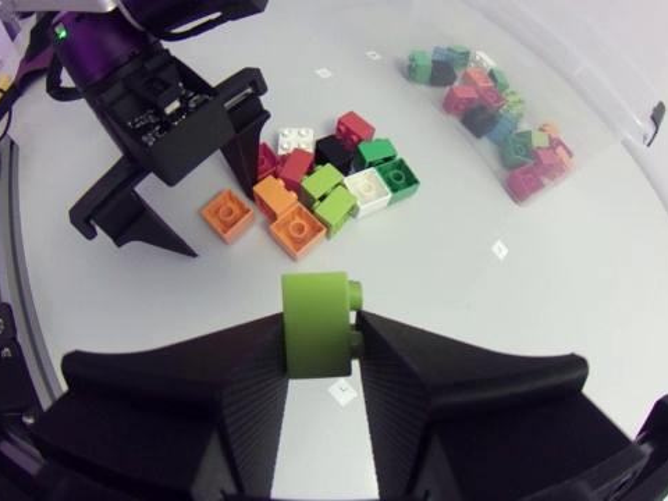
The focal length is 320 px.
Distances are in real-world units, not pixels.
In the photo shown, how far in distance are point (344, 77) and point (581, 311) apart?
479mm

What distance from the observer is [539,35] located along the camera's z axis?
9.70 inches

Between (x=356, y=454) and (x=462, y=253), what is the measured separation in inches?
9.53

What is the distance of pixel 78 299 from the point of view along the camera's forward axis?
28.7 cm

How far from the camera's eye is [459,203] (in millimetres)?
364

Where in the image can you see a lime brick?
[319, 319]

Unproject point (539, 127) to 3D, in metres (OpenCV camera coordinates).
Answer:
(0.243, -0.141, 0.295)

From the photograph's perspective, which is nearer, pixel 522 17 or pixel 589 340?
pixel 522 17

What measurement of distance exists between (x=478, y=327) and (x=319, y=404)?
187 mm

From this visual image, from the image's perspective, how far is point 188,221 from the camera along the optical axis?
1.073 feet

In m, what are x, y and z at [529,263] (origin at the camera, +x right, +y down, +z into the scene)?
(0.249, 0.020, 0.349)

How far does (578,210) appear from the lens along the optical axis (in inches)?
14.81

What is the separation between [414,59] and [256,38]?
0.262 m

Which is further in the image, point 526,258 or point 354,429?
point 526,258

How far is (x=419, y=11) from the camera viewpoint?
31.6 centimetres

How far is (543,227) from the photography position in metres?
0.368

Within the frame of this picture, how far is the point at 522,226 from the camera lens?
364 millimetres

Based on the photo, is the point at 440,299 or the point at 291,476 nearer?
the point at 291,476
